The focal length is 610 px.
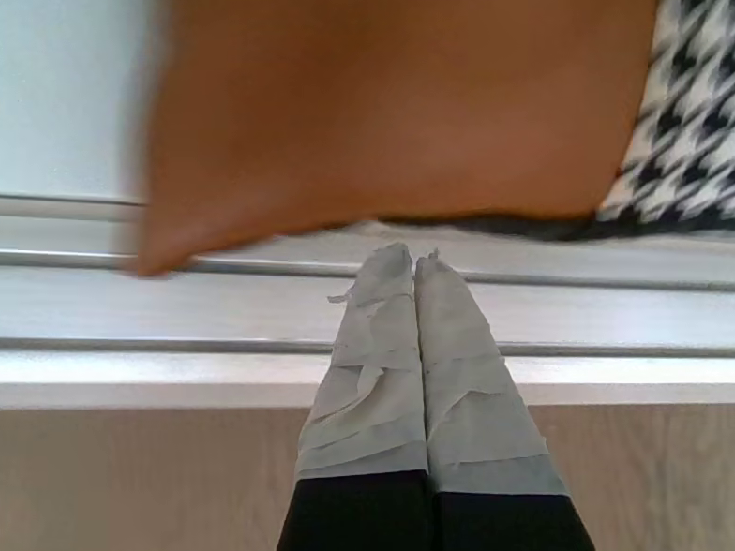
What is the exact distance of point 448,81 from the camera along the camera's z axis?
22.8 centimetres

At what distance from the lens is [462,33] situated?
0.223m

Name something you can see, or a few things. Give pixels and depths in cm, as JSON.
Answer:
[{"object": "silvery ribbed metal door track", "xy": [28, 317], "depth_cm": 29.5}]

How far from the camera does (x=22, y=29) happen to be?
0.953ft

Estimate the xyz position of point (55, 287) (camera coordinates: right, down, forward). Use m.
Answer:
(-0.156, 0.006, 0.298)

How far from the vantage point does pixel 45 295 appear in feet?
0.975

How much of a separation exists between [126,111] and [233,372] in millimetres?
143

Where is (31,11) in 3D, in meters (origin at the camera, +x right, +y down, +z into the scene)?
(-0.163, -0.128, 0.292)

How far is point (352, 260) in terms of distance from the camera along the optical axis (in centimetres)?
32.8

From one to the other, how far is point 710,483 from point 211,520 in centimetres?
37.2

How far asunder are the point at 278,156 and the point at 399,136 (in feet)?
0.152

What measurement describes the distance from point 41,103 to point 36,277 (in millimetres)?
85

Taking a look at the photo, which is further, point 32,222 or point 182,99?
point 32,222

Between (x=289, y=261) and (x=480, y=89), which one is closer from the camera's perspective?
(x=480, y=89)

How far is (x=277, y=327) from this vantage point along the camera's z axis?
324 millimetres

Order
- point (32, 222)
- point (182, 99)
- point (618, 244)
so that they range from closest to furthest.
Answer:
point (182, 99)
point (32, 222)
point (618, 244)

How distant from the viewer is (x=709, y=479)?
0.466 metres

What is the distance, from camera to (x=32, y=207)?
295 millimetres
